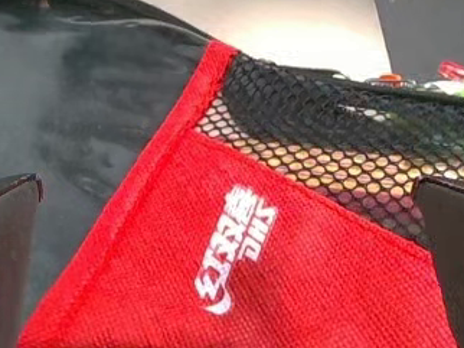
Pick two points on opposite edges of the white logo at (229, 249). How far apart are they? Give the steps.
True size ≈ 1.4 cm
Edge pixels: (210, 242), (255, 260)
Size in pixels = sqrt((255 - 210)^2 + (260 - 242)^2) = 48 px
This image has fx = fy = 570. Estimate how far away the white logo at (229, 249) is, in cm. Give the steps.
Distance = focal length * true size / size in pixels = 570 * 1.4 / 48 = 16.6 cm
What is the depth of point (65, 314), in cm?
15.4
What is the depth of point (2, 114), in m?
0.208
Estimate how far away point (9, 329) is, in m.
0.084
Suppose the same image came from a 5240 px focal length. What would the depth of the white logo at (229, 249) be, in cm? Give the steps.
Distance = focal length * true size / size in pixels = 5240 * 1.4 / 48 = 152.8 cm
